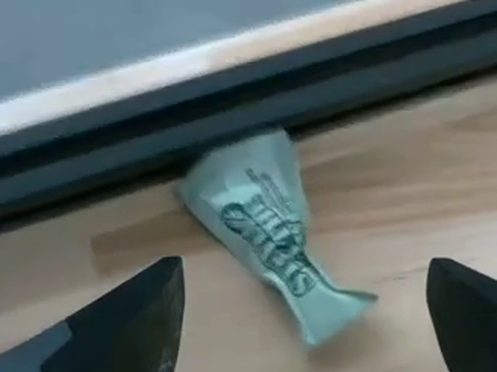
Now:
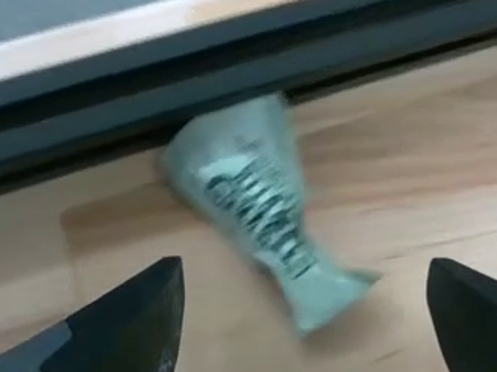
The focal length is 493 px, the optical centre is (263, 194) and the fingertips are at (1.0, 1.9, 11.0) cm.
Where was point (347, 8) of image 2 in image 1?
[347, 52]
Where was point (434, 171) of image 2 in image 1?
[433, 199]
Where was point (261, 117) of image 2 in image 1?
[269, 150]
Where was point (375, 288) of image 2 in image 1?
[377, 306]
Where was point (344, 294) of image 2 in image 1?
[348, 311]
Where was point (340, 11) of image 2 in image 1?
[340, 55]
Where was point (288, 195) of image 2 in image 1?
[295, 221]
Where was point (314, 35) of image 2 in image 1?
[317, 77]
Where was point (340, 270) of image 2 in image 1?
[343, 289]
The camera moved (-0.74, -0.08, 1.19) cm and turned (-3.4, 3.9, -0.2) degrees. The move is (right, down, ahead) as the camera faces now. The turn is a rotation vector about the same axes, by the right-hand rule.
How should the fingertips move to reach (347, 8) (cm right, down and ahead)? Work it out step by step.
In image 1: (347, 52)
Lens distortion: small
Corrected for the turn = (347, 52) rotated by (3.4, -3.9, 0.2) degrees = (315, 21)
Parallax in x = 315 − 347 = -32 px
Pixels from centre = 315 − 263 = 52 px
Depth = (focal length × move right − pixels from centre × move ahead) / parallax = (493 × (-0.74) − 52 × 1.19) / (-32) = (-364.82 − 61.88) / (-32) = -426.7 / (-32) = 13.3 cm
Right of the camera = (x − centre x) × depth / focal length = (347 − 263) × 13.3 / 493 = 2.3 cm
Down from the camera = (y − centre y) × depth / focal length = (8 − 194) × 13.3 / 493 = -5.0 cm
From the fingertips = (right, down, depth) − fingertips = (2.3, -5.0, 13.3) − (1.0, 1.9, 11.0) = (1.3, -6.9, 2.3) cm
Would the fingertips close on that exact spot? no
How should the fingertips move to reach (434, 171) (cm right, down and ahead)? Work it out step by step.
In image 1: (433, 199)
Lens distortion: small
Corrected for the turn = (433, 199) rotated by (3.4, -3.9, 0.2) degrees = (396, 170)
Parallax in x = 396 − 434 = -38 px
Pixels from centre = 396 − 263 = 133 px
Depth = (focal length × move right − pixels from centre × move ahead) / parallax = (493 × (-0.74) − 133 × 1.19) / (-38) = (-364.82 − 158.27) / (-38) = -523.09 / (-38) = 13.8 cm
Right of the camera = (x − centre x) × depth / focal length = (434 − 263) × 13.8 / 493 = 4.8 cm
Down from the camera = (y − centre y) × depth / focal length = (171 − 194) × 13.8 / 493 = -0.6 cm
From the fingertips = (right, down, depth) − fingertips = (4.8, -0.6, 13.8) − (1.0, 1.9, 11.0) = (3.8, -2.5, 2.8) cm
Would the fingertips close on that exact spot? no
